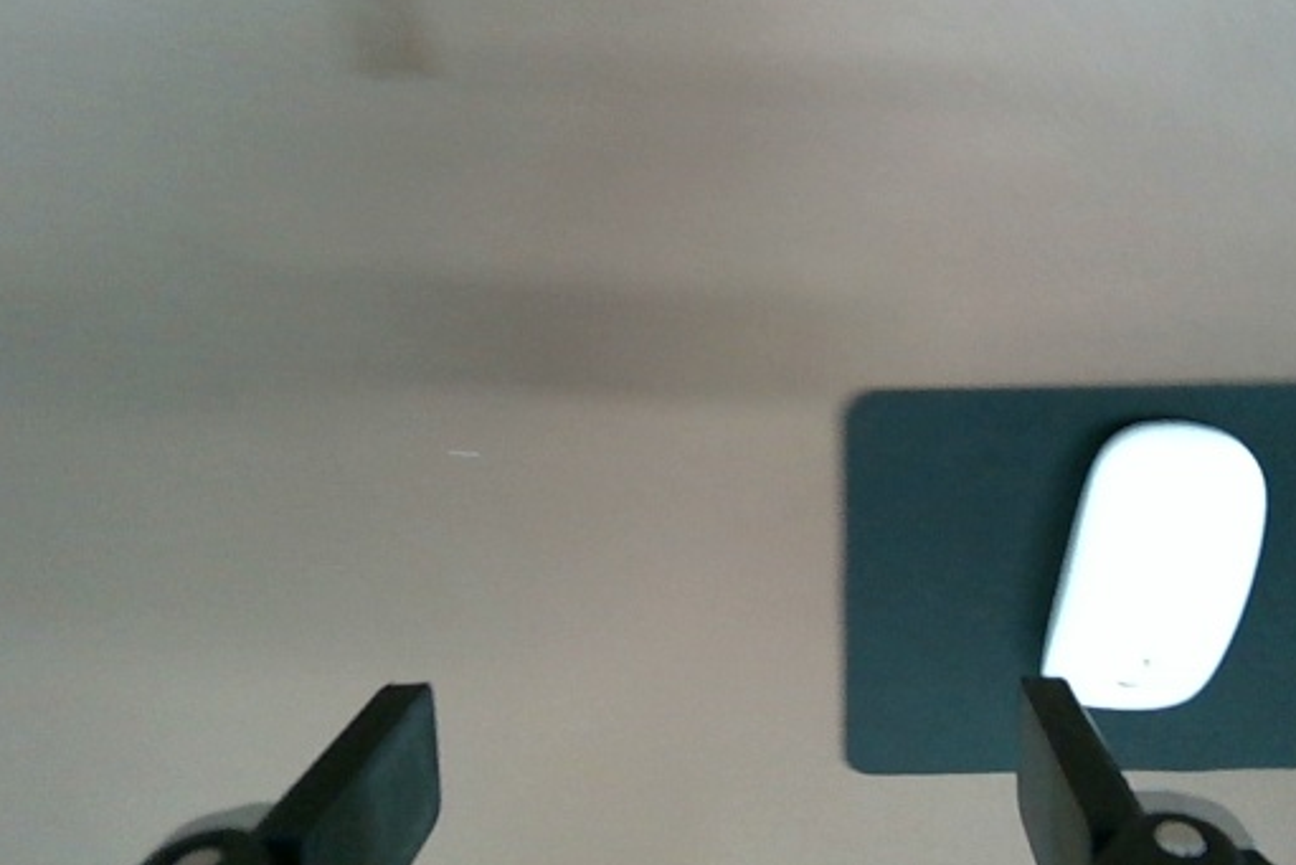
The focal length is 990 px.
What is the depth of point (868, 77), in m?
0.27
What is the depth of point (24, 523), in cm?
33.2
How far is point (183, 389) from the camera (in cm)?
31.1
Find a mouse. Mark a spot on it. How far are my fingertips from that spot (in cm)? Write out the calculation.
Where the fingertips would meet: at (732, 697), depth: about 16.4 cm
Mouse: at (1167, 536), depth: about 31.4 cm
Ahead = object depth - fingertip depth = 31.4 - 16.4 = 15.0 cm
Right of the fingertips: about 13.0 cm
Down from the fingertips: about 0.5 cm
Total distance = sqrt(ahead^2 + right^2 + down^2) = sqrt(15.0^2 + 13.0^2 + 0.5^2) = 19.9 cm
